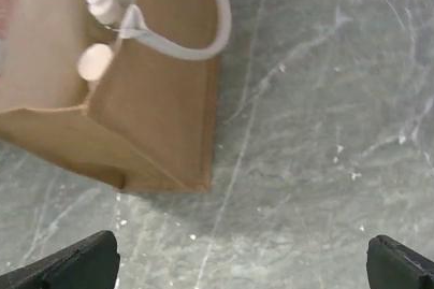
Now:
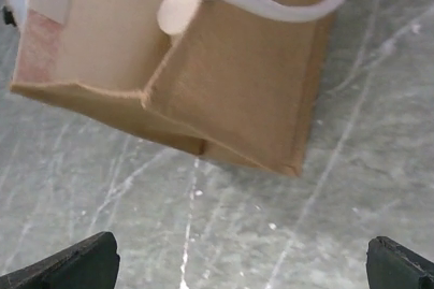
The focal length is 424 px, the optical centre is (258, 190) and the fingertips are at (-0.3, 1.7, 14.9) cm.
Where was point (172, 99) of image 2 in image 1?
[104, 114]
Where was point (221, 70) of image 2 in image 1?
[138, 97]
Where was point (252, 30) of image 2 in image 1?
[159, 69]
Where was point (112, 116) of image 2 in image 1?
[45, 149]
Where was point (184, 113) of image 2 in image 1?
[114, 126]
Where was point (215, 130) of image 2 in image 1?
[139, 145]
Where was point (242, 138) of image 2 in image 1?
[160, 155]
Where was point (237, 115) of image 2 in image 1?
[155, 136]
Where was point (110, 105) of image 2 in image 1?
[45, 135]
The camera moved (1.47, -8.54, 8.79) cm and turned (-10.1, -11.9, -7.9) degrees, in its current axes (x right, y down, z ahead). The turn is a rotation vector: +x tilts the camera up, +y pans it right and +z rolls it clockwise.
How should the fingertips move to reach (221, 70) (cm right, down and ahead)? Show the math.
Match in image 1: (138, 97)
Lens distortion: small
Corrected for the turn = (138, 97) rotated by (10.1, 11.9, 7.9) degrees = (244, 9)
Parallax in y = 9 - 70 = -61 px
Pixels from centre = 9 - 190 = -181 px
Depth = (focal length * move down - pixels from centre * move ahead) / parallax = (424 * (-8.54) - (-181) * 8.79) / (-61) = (-3620.96 - (-1590.99)) / (-61) = -2029.97 / (-61) = 33.3 cm
Right of the camera = (x - centre x) * depth / focal length = (221 - 258) * 33.3 / 424 = -2.9 cm
Down from the camera = (y - centre y) * depth / focal length = (70 - 190) * 33.3 / 424 = -9.4 cm
Offset = (right, down, depth) - fingertips = (-2.9, -9.4, 33.3) - (-0.3, 1.7, 14.9) = (-2.6, -11.1, 18.4) cm
Between the fingers? no
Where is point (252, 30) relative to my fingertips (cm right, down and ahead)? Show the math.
Match in image 1: (159, 69)
Lens distortion: small
Corrected for the turn = (159, 69) rotated by (10.1, 11.9, 7.9) degrees = (269, -20)
Parallax in y = -20 - 30 = -50 px
Pixels from centre = -20 - 190 = -210 px
Depth = (focal length * move down - pixels from centre * move ahead) / parallax = (424 * (-8.54) - (-210) * 8.79) / (-50) = (-3620.96 - (-1845.9)) / (-50) = -1775.06 / (-50) = 35.5 cm
Right of the camera = (x - centre x) * depth / focal length = (252 - 258) * 35.5 / 424 = -0.5 cm
Down from the camera = (y - centre y) * depth / focal length = (30 - 190) * 35.5 / 424 = -13.4 cm
Offset = (right, down, depth) - fingertips = (-0.5, -13.4, 35.5) - (-0.3, 1.7, 14.9) = (-0.2, -15.1, 20.6) cm
Between the fingers? no
